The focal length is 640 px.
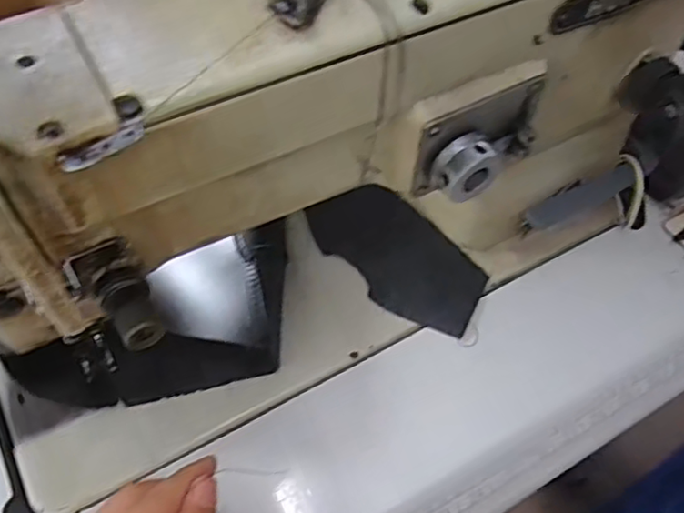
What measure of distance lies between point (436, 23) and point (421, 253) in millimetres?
216

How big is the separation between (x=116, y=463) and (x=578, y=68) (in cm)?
35.4

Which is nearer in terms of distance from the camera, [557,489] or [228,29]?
[228,29]

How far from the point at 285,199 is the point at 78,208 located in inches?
4.31

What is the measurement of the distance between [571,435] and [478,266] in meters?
0.131

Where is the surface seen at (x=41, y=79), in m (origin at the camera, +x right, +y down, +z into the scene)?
(-0.114, -0.067, 0.241)

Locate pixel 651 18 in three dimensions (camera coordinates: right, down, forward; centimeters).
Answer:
(17.8, -13.7, 36.6)

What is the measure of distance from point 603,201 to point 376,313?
202mm

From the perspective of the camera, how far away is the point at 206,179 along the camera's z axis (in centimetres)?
28.6

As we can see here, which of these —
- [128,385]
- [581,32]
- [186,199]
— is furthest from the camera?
[128,385]

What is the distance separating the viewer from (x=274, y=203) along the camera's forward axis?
332 mm

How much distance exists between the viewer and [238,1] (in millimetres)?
269

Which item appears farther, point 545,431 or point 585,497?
point 585,497

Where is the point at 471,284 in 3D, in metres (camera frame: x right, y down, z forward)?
(0.094, 0.020, 0.462)

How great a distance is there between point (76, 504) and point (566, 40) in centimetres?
37.7

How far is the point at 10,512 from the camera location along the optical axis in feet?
1.224

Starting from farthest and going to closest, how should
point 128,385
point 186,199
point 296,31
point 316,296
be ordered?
point 316,296
point 128,385
point 186,199
point 296,31

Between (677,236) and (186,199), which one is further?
(677,236)

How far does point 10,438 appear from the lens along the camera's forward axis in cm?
39.5

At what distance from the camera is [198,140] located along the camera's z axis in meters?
0.261

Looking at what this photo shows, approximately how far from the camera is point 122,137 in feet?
0.757

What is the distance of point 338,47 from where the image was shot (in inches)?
10.55

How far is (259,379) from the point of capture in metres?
0.415
